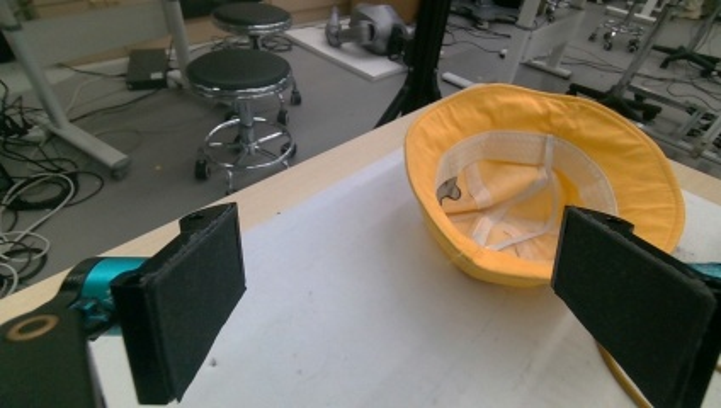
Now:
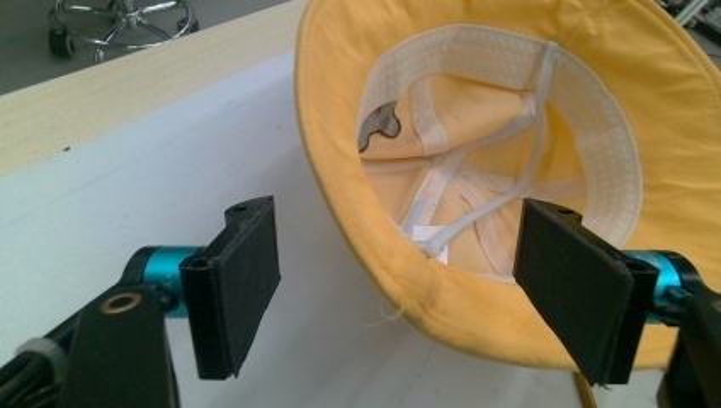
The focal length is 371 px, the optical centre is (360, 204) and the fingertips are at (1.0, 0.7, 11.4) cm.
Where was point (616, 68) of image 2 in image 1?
[592, 145]
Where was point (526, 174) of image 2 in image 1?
[551, 218]
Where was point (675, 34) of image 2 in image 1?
[623, 123]
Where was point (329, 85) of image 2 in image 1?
[420, 167]
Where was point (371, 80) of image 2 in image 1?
[440, 165]
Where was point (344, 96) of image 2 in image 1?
[428, 172]
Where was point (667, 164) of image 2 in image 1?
[630, 197]
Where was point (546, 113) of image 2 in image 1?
[557, 176]
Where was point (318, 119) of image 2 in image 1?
[417, 181]
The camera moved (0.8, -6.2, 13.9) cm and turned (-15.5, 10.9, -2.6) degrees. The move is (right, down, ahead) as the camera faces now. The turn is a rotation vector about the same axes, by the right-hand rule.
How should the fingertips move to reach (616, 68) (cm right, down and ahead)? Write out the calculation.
Same point in image 1: (592, 145)
Lens distortion: small
Corrected for the turn = (592, 145) rotated by (15.5, -10.9, 2.6) degrees = (521, 55)
Disparity in x = 521 - 616 = -95 px
Pixels from centre = 521 - 360 = 161 px
Depth = (focal length * move right - pixels from centre * move ahead) / disparity = (371 * 0.8 - 161 * 13.9) / (-95) = (296.8 - 2237.9) / (-95) = -1941.1 / (-95) = 20.4 cm
Right of the camera ~ 14.3 cm
Down from the camera ~ -7.5 cm
Offset = (right, down, depth) - fingertips = (14.3, -7.5, 20.4) - (1.0, 0.7, 11.4) = (13.3, -8.2, 9.0) cm
Between the fingers? no
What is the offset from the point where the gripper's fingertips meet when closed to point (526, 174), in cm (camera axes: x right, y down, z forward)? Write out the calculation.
Same point in image 1: (551, 218)
Lens distortion: small
Corrected for the turn = (551, 218) rotated by (15.5, -10.9, 2.6) degrees = (473, 125)
Disparity in x = 473 - 526 = -53 px
Pixels from centre = 473 - 360 = 113 px
Depth = (focal length * move right - pixels from centre * move ahead) / disparity = (371 * 0.8 - 113 * 13.9) / (-53) = (296.8 - 1570.7) / (-53) = -1273.9 / (-53) = 24.0 cm
Right of the camera = (x - centre x) * depth / focal length = (526 - 360) * 24.0 / 371 = 10.7 cm
Down from the camera = (y - centre y) * depth / focal length = (174 - 204) * 24.0 / 371 = -1.9 cm
Offset = (right, down, depth) - fingertips = (10.7, -1.9, 24.0) - (1.0, 0.7, 11.4) = (9.7, -2.6, 12.6) cm
Between the fingers? no
